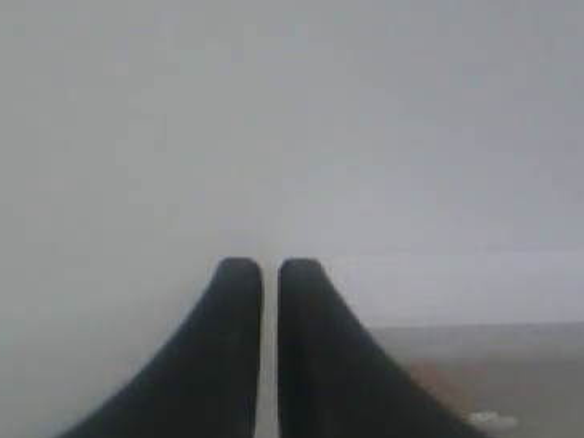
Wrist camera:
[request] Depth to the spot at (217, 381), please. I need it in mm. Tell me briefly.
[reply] About 81 mm from the camera.
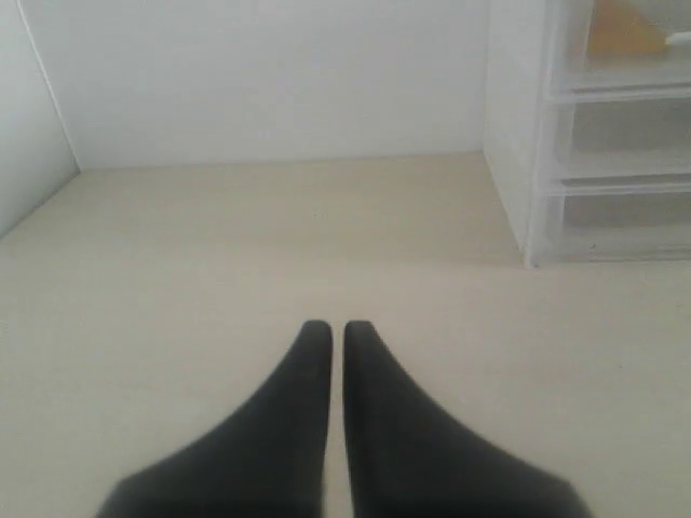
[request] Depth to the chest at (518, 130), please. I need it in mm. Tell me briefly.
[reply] About 454 mm from the camera.
